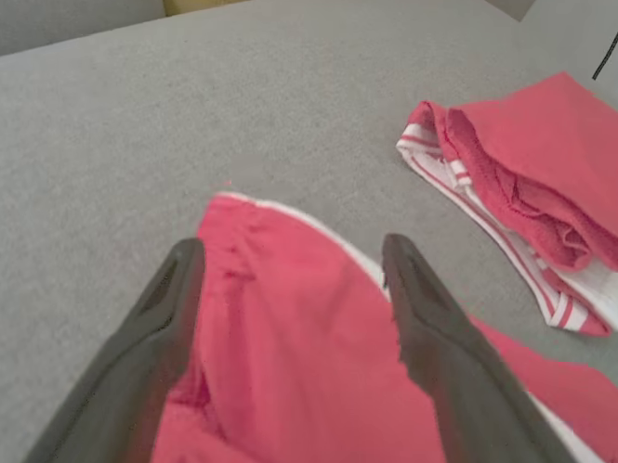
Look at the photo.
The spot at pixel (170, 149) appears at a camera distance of 25.0 centimeters.
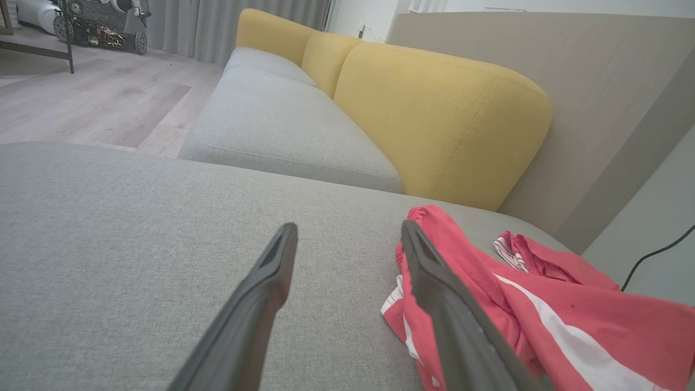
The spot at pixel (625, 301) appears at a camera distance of 23.8 centimeters.
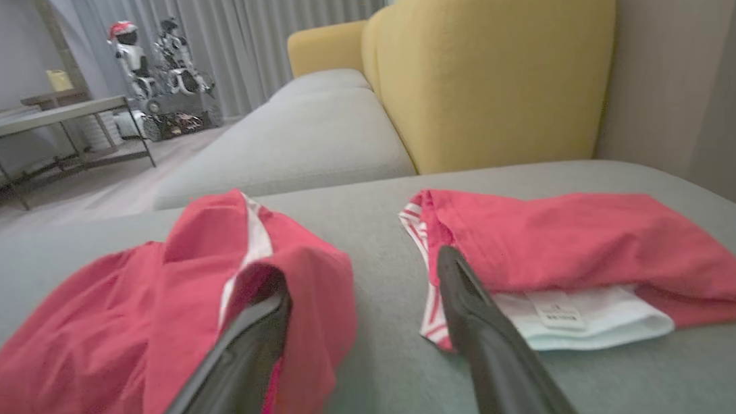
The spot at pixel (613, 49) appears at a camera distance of 55.2 centimeters.
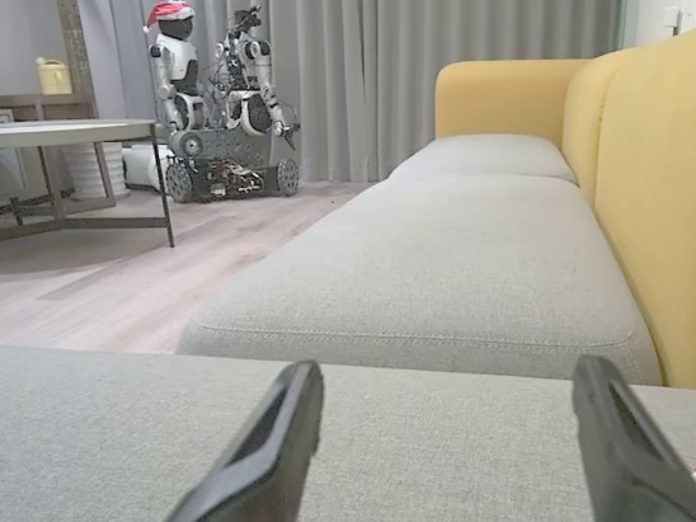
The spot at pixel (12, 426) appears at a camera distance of 44.4 centimeters.
